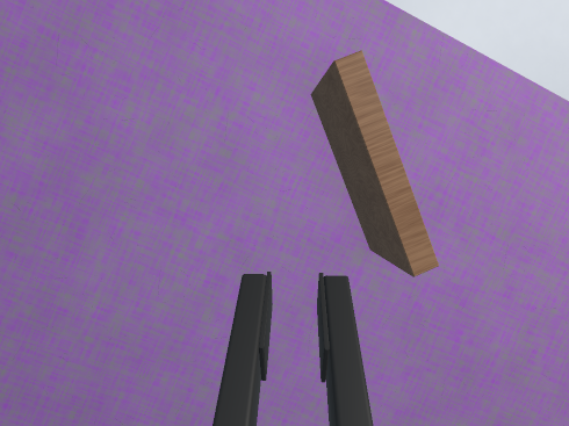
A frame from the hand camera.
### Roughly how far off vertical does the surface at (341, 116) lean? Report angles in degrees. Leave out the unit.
0

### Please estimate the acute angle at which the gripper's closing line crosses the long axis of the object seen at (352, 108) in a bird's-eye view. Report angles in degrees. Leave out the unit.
67

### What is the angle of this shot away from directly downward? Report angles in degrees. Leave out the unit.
8

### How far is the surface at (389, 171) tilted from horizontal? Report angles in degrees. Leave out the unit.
0

